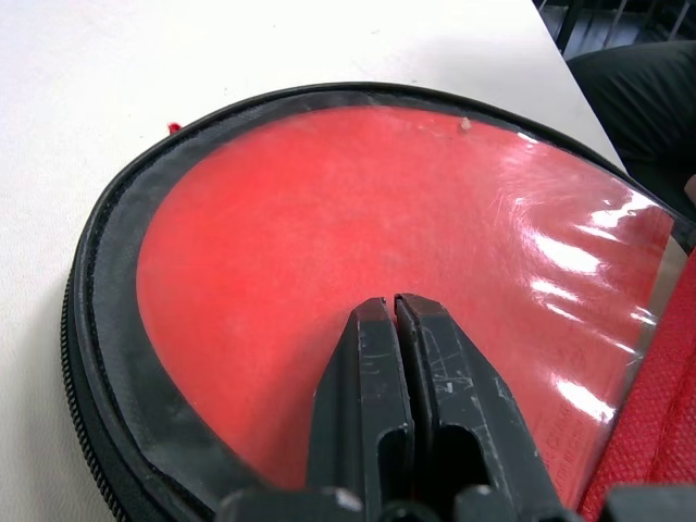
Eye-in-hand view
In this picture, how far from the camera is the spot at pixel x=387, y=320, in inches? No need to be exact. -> The camera is 3 in from the spot at pixel x=387, y=320.
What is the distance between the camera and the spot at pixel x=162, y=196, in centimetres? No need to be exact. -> I'd say 12 cm.
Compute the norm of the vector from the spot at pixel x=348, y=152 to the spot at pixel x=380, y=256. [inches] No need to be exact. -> Estimated: 2 in.
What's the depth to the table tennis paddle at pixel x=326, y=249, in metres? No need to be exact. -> About 0.12 m.
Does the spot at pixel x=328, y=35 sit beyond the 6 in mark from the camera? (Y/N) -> Y.
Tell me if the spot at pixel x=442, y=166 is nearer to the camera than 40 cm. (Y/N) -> Y.
